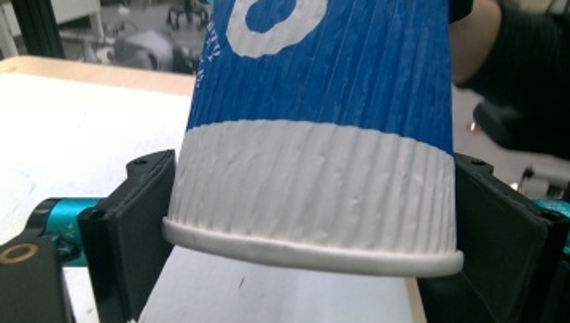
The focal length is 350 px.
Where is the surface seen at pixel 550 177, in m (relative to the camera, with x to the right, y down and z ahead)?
(1.179, 0.071, 1.570)

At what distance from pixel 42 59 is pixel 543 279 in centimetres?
66.6

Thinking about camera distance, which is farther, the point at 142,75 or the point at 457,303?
the point at 142,75

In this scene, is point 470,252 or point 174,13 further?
point 174,13

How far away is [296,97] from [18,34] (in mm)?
2230

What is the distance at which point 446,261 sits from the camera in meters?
0.070

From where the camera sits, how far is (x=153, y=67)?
5.920ft

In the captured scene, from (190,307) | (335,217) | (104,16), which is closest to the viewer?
(335,217)

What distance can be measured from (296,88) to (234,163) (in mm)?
19

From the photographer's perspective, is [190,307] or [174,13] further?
[174,13]

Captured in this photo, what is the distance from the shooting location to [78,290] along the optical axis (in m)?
0.211

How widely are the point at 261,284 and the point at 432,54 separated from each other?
0.196 m

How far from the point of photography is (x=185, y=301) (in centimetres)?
21.4

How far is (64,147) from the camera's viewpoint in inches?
13.25

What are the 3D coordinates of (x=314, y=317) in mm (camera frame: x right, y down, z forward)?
(18, 98, 215)

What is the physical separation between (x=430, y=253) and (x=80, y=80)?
0.537 m

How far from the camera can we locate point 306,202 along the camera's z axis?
0.063 metres

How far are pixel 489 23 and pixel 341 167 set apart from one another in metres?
0.237

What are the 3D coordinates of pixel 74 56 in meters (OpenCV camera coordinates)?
(-1.307, -0.652, 2.090)

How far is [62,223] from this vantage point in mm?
77

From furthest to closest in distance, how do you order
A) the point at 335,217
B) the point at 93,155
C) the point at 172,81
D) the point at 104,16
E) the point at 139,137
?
1. the point at 104,16
2. the point at 172,81
3. the point at 139,137
4. the point at 93,155
5. the point at 335,217

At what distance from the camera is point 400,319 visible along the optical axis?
0.722 ft

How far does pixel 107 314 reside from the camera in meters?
0.070
